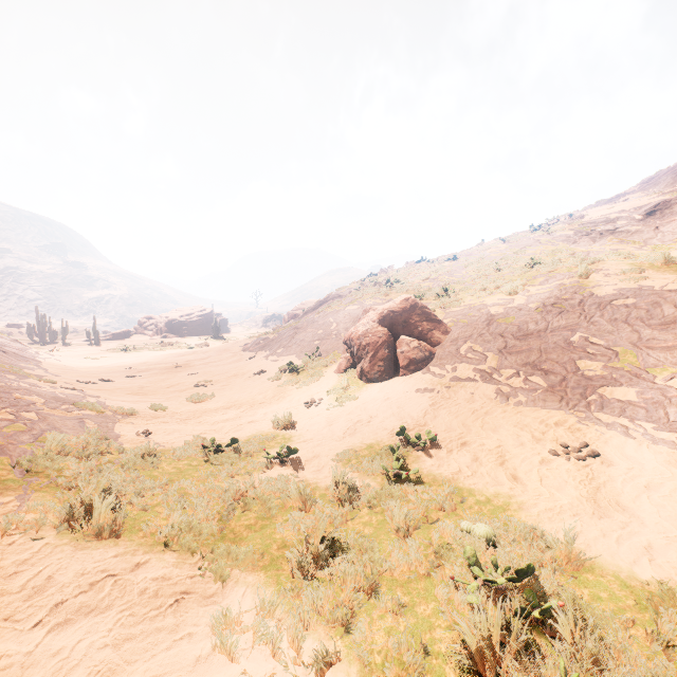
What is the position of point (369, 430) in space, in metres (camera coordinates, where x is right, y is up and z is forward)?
(0.76, -2.23, 8.23)

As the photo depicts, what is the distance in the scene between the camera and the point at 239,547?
4.26 m

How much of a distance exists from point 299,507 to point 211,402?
7.86 meters

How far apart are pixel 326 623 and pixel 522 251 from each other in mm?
20089

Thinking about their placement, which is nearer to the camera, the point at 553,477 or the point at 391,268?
the point at 553,477

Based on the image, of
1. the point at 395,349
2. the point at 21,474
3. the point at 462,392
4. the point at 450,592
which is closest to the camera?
the point at 450,592

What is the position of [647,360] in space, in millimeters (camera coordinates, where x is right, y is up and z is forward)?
(6920, -485, 7570)

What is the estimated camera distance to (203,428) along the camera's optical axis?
29.6 feet

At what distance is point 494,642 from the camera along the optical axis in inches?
114

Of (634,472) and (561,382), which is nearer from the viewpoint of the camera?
(634,472)

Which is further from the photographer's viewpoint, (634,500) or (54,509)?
(634,500)

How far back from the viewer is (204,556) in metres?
4.02

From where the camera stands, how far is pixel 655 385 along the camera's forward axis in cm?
694

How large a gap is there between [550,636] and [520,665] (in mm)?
497

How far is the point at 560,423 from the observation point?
7051 mm

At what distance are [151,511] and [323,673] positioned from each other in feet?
10.4

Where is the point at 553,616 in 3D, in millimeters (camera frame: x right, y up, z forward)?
(1986, -2562, 3123)

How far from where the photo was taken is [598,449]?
6.09 m

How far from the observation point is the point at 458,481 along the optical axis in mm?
5758

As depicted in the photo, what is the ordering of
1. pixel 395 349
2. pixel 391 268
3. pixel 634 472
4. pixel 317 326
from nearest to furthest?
pixel 634 472, pixel 395 349, pixel 317 326, pixel 391 268

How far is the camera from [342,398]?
1056 cm

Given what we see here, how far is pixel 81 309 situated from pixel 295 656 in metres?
95.3

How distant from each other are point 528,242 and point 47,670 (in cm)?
2344
